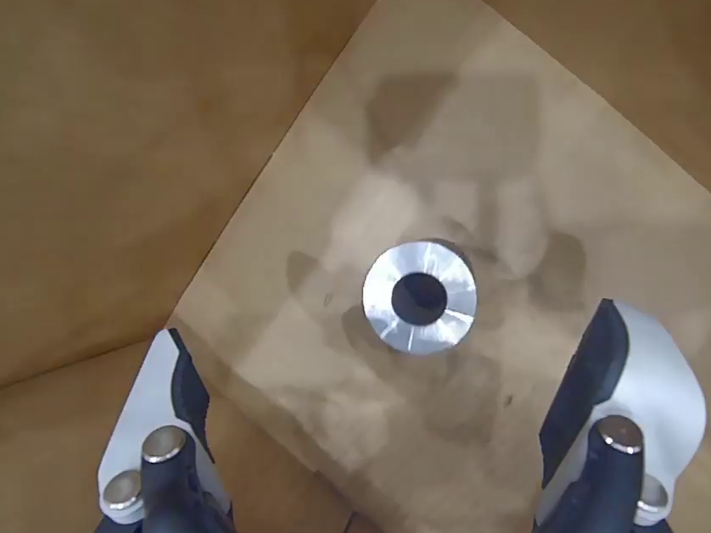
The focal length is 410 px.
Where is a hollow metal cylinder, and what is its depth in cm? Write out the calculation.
Location: (419, 296)
Opposite edges: (362, 297), (476, 297)
Size in the image = 476 - 362 = 114 px
True size ≈ 3.8 cm
Distance from the camera = focal length × true size / size in the image = 410 × 3.8 / 114 = 13.7 cm
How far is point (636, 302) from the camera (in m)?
0.170
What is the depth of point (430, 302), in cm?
14.1
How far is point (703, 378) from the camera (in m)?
0.170
